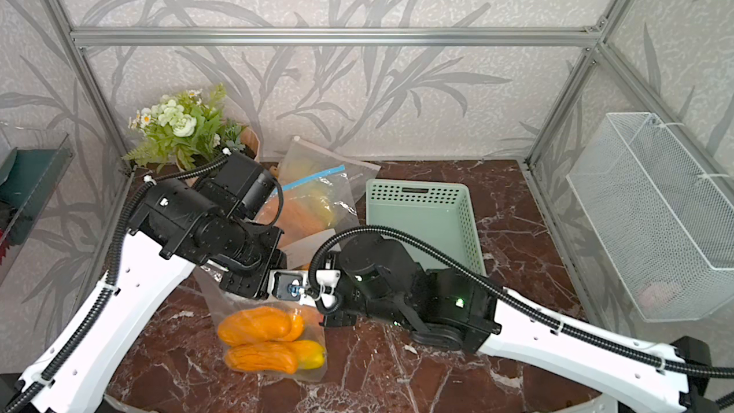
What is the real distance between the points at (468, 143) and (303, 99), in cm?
50.2
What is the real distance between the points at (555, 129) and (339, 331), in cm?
79.6
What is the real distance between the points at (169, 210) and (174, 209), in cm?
0.6
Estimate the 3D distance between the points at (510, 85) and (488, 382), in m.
0.72
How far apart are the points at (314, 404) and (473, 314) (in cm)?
49.2
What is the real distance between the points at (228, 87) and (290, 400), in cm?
73.9
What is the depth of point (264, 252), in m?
0.56
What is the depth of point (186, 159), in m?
0.97
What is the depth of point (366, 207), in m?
1.02
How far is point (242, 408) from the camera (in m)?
0.81
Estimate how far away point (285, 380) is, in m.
0.84
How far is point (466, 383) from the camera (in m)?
0.84
